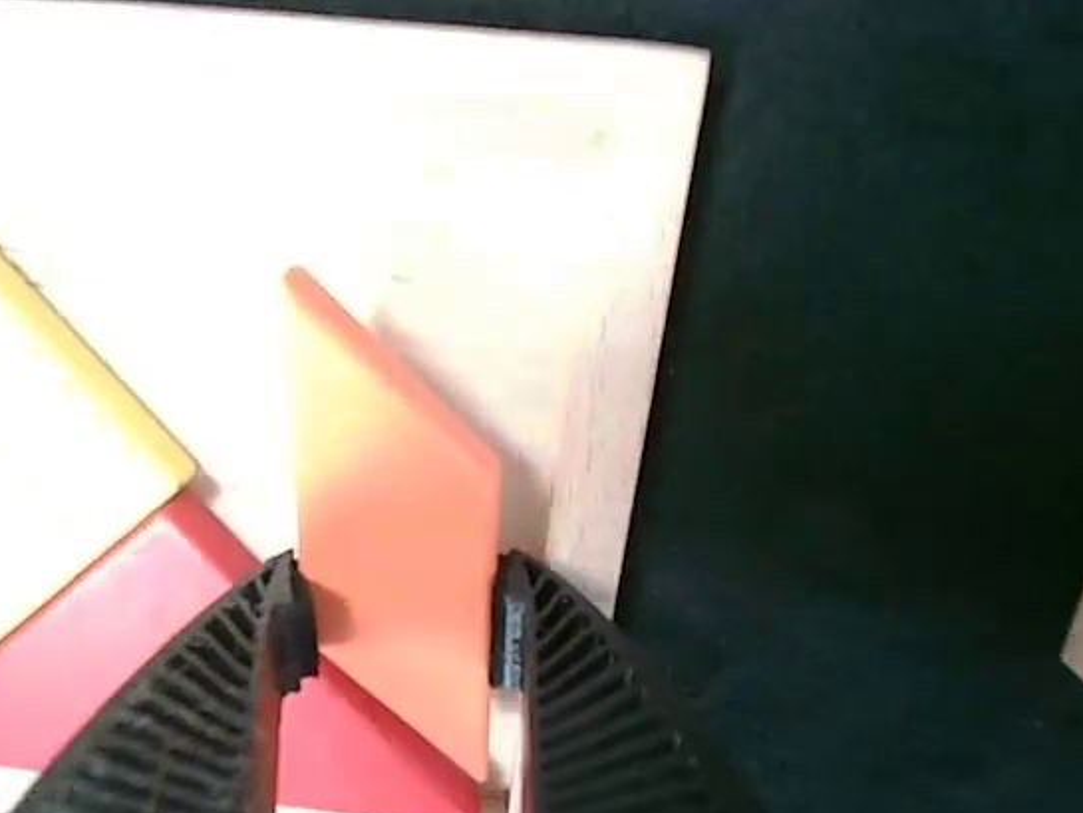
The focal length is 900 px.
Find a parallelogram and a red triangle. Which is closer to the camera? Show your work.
Parallelogram: at (398, 515), depth ≈ 12.1 cm
Red triangle: at (60, 664), depth ≈ 14.7 cm
Compare the depths: 12.1 < 14.7
Closer to the camera: parallelogram
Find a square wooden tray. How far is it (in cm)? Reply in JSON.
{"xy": [615, 297], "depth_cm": 12.2}
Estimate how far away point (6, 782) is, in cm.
15.8
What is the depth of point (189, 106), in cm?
11.8
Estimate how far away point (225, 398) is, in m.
0.133
